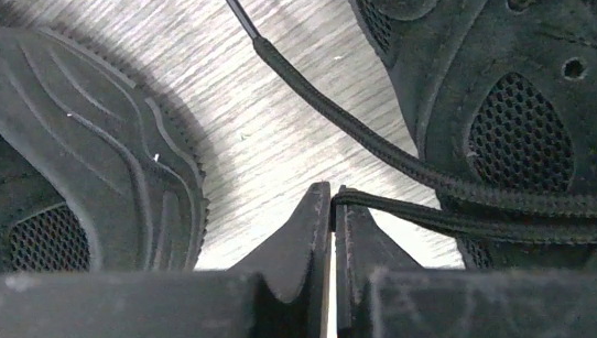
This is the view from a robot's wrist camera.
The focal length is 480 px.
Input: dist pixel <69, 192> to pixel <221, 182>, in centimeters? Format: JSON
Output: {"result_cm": 6}
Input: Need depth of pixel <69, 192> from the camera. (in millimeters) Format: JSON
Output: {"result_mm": 138}
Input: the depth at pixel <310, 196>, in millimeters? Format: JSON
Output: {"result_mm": 132}
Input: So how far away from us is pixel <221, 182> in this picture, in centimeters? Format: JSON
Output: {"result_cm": 19}
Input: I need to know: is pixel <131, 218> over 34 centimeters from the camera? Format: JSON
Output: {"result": false}
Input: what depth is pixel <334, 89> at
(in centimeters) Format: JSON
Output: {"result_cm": 16}
